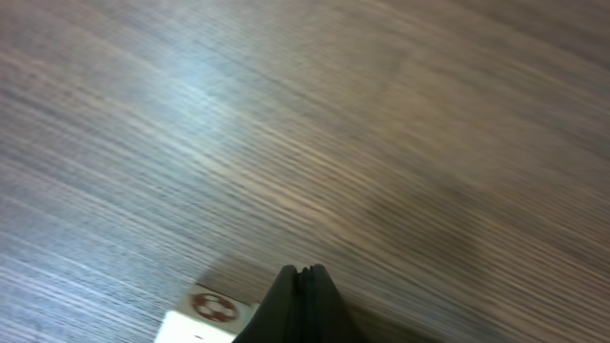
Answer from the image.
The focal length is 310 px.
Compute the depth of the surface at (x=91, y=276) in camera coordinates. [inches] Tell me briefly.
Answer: The z-distance from the camera to the surface at (x=91, y=276) is 5.8 in.
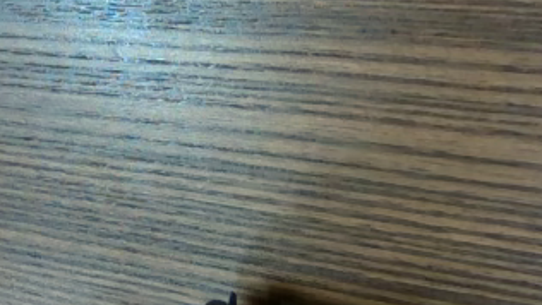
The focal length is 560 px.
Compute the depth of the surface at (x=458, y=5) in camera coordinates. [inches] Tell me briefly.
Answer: The z-distance from the camera to the surface at (x=458, y=5) is 3.2 in.
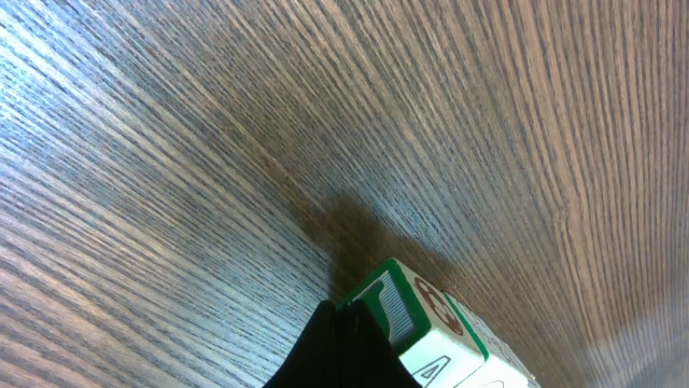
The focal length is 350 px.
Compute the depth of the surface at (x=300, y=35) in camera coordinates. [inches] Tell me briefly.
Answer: The z-distance from the camera to the surface at (x=300, y=35) is 2.9 in.
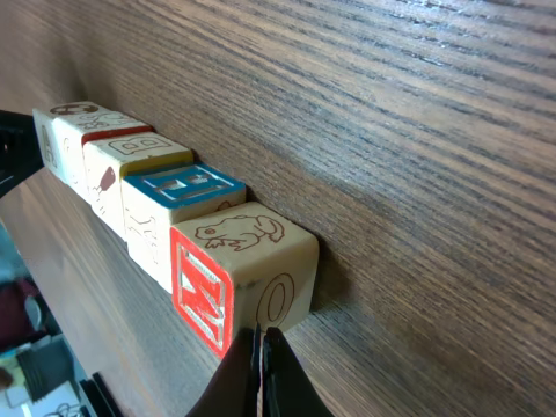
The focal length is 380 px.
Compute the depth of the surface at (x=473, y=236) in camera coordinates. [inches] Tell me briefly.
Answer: The z-distance from the camera to the surface at (x=473, y=236) is 3.1 in.
